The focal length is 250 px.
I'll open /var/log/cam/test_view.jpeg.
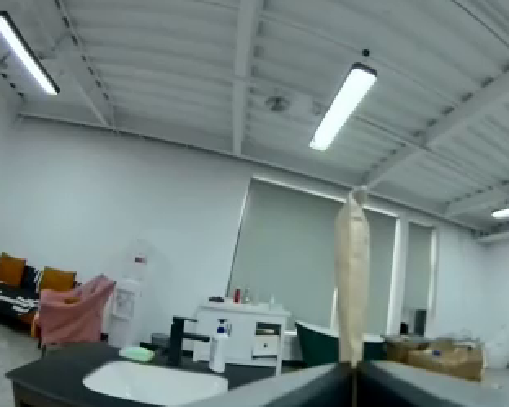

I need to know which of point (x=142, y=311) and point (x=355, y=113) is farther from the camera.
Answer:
Point (x=142, y=311) is deeper.
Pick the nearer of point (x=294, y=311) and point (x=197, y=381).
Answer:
point (x=197, y=381)
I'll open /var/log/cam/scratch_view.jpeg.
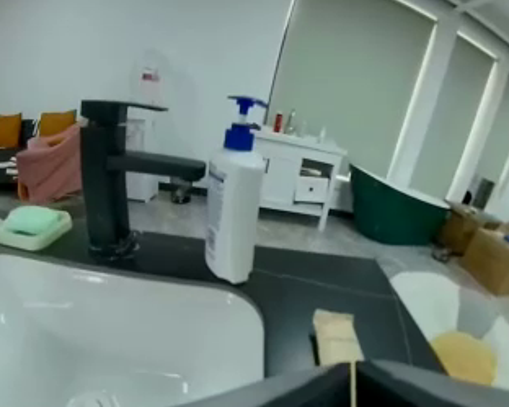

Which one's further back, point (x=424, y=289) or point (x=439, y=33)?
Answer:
Point (x=439, y=33) is further.
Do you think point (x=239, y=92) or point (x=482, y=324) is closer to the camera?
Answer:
Point (x=482, y=324) is closest.
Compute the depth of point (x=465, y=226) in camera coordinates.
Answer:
Estimated at 1.86m.
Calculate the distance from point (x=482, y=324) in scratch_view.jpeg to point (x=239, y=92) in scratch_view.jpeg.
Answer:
I get 2.69m.
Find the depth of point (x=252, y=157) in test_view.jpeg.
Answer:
About 3.43m from the camera.
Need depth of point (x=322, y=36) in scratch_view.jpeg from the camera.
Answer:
It's 2.24m away.
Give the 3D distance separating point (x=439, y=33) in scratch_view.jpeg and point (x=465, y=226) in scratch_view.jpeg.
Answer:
Straight line: 2.19m.
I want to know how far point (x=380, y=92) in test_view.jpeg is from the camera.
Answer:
Depth: 1.95m.
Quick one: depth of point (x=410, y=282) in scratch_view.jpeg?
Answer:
Maybe 1.03m.
